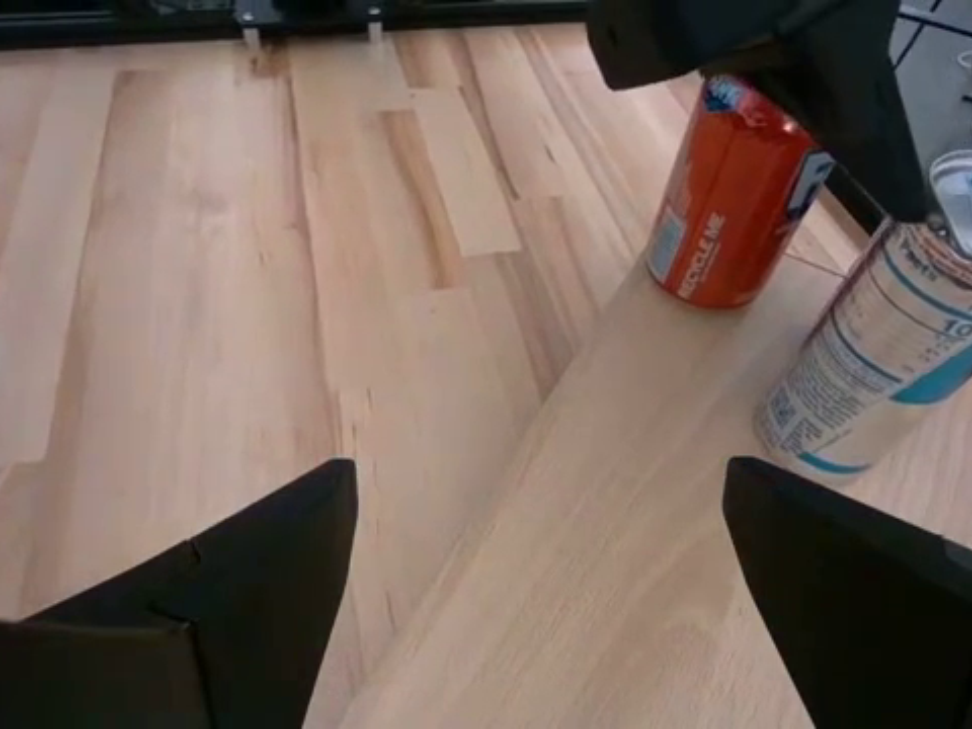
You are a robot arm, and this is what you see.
1. From the camera's perspective, is 'to the right of the red can at pixel (750, 171)' a wrong description of where the silver-and-blue can at pixel (962, 274) is?
No.
2. To shift the view from the silver-and-blue can at pixel (962, 274) toward the red can at pixel (750, 171), should the camera pan left or right?
Left.
